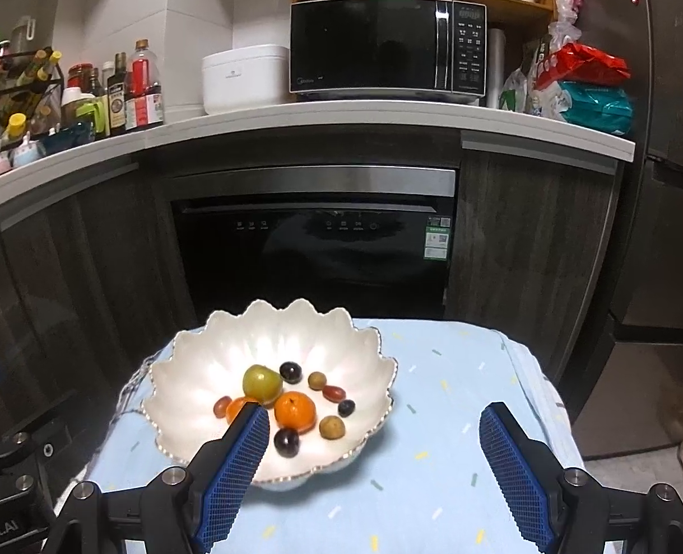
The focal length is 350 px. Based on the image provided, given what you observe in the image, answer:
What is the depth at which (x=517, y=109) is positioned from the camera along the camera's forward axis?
2.327ft

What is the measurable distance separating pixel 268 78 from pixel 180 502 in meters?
0.918

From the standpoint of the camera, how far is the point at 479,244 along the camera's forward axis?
0.605 metres

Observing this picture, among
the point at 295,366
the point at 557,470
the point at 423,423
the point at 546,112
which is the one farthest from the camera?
the point at 546,112

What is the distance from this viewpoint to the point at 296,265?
700 millimetres

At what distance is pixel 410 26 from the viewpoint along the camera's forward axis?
0.597 meters

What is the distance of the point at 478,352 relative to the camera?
447 mm

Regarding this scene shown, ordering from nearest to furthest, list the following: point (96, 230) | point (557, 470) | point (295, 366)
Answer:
1. point (557, 470)
2. point (295, 366)
3. point (96, 230)

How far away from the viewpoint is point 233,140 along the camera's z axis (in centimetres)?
59.8

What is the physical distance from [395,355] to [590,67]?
0.598 m

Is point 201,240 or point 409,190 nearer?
point 409,190

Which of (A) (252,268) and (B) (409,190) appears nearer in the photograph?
(B) (409,190)

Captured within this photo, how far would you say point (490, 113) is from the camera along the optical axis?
0.469 m

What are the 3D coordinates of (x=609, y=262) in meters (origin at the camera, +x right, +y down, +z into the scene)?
(0.532, -0.044, 0.537)

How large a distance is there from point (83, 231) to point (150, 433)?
15.14 inches

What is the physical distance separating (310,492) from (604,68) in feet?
2.492

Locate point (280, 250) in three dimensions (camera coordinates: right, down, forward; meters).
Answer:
(-0.123, -0.054, 0.690)

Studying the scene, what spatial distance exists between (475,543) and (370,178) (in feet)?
1.820

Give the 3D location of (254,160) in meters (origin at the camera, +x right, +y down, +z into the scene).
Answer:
(-0.167, -0.221, 0.612)

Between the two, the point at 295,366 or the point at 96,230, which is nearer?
the point at 295,366

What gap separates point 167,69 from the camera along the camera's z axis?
2.251 ft

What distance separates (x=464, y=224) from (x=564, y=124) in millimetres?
265

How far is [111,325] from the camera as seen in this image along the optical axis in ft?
1.857
